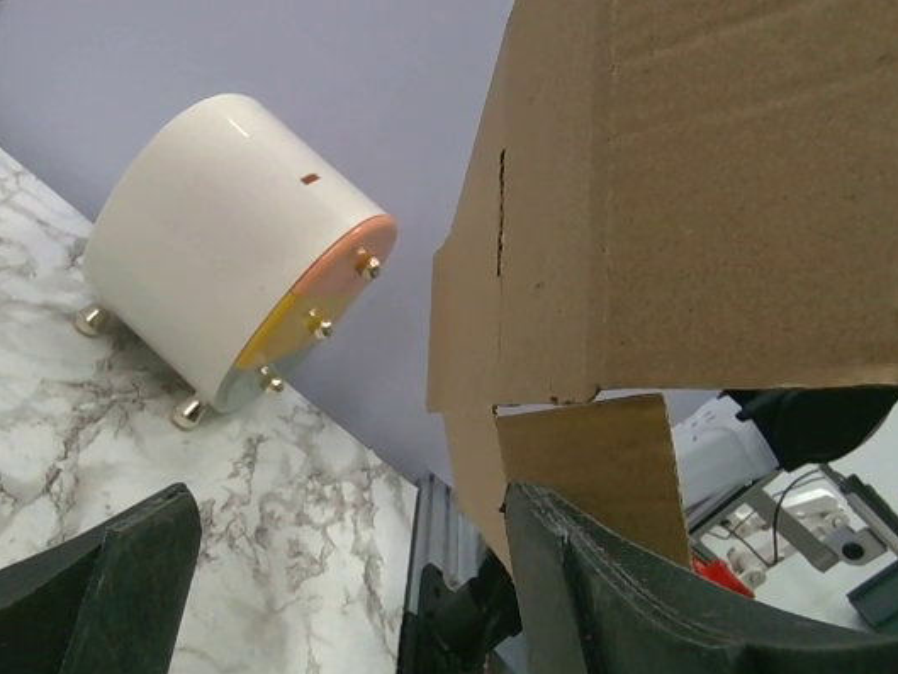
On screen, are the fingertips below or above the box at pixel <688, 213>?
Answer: below
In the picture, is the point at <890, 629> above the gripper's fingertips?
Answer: no
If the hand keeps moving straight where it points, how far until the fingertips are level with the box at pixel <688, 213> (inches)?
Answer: 1.0 inches
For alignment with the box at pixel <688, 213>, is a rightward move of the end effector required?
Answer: yes
